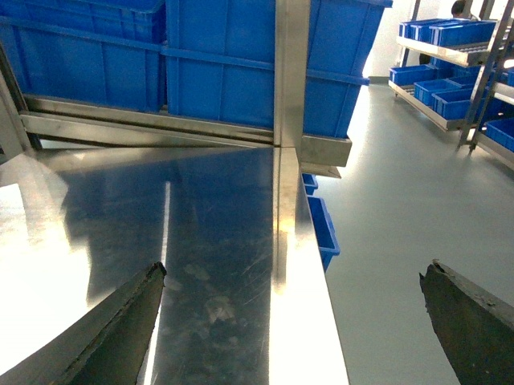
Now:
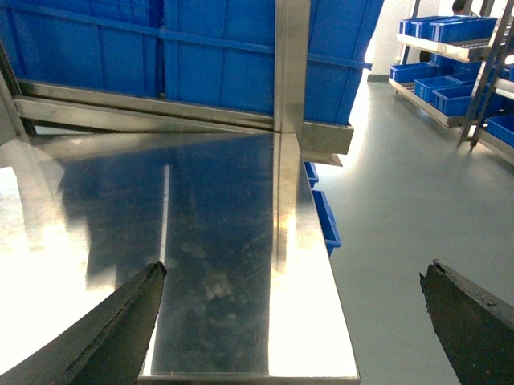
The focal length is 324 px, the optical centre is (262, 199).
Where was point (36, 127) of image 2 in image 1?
[41, 141]
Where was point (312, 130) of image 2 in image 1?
[311, 143]
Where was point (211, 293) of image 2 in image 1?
[214, 316]
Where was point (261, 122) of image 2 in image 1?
[261, 135]
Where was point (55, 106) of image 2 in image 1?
[60, 121]
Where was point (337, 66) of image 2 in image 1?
[336, 82]
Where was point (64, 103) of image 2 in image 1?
[69, 118]
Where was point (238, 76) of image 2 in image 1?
[239, 91]
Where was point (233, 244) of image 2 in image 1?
[234, 265]
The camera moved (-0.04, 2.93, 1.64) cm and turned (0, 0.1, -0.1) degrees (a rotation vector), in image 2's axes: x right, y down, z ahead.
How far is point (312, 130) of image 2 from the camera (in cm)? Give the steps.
Match in image 1: (311, 143)
Lens distortion: small
With the camera's turn undone = (311, 143) rotated by (0, -0.1, 0.1) degrees = (311, 143)
Disparity in y = 143 - 130 = 13 px
Pixels from centre = 143 - 199 = -56 px
Depth = (focal length * move down - pixels from centre * move ahead) / disparity = (324 * 2.93 - (-56) * 1.64) / 13 = (949.32 - (-91.84)) / 13 = 1041.16 / 13 = 80.1 cm
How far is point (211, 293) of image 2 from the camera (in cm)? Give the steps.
Match in image 1: (214, 316)
Lens distortion: small
With the camera's turn undone = (214, 316) rotated by (0, -0.1, 0.1) degrees = (213, 316)
Disparity in y = 316 - 293 = 23 px
Pixels from centre = 316 - 199 = 117 px
Depth = (focal length * move down - pixels from centre * move ahead) / disparity = (324 * 2.93 - 117 * 1.64) / 23 = (949.32 - 191.88) / 23 = 757.44 / 23 = 32.9 cm
